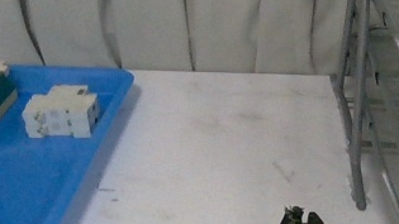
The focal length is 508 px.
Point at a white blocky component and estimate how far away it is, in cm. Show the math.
Position in the image: (61, 113)
Endpoints: (23, 112), (99, 112)
Size in the image = 99 - 23 = 76 px
Real size ~ 8.5 cm
Distance from the camera = focal length * real size / size in the image = 508 * 8.5 / 76 = 56.8 cm
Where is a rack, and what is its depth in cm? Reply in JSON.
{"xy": [364, 59], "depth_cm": 50.4}
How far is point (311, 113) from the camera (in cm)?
65.9
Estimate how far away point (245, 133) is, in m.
0.616
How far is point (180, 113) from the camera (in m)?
0.655
